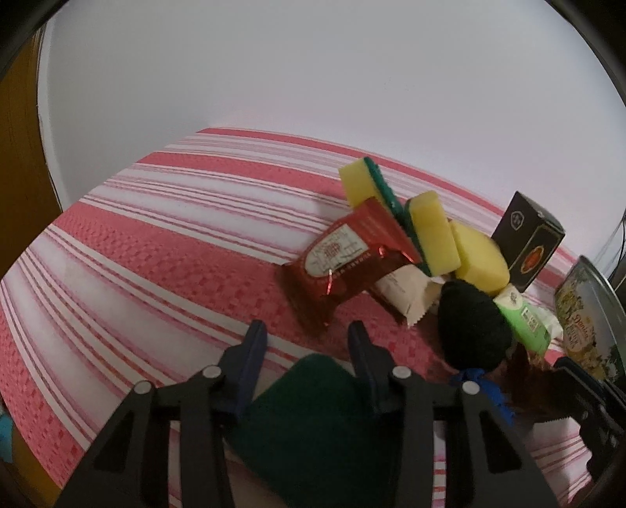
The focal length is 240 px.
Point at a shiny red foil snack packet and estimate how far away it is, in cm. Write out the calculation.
Location: (305, 279)
Opposite edges: (291, 304), (400, 226)
Size in the image = √((400 - 291)² + (304 - 226)²) = 134 px
Actual size ≈ 8.8 cm
Depth = focal length × actual size / size in the image = 240 × 8.8 / 134 = 15.8 cm
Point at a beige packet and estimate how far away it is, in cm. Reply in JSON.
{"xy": [407, 288], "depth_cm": 14.9}
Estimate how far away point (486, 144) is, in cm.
35.9
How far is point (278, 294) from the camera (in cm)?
16.8
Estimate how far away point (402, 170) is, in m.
0.393
